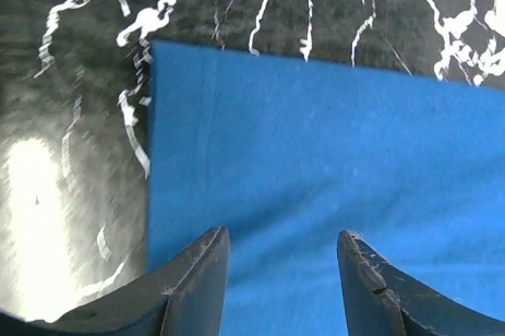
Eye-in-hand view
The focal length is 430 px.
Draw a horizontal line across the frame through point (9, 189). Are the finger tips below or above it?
Below
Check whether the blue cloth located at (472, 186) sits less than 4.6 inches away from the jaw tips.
No
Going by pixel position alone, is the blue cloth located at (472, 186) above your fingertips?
Yes
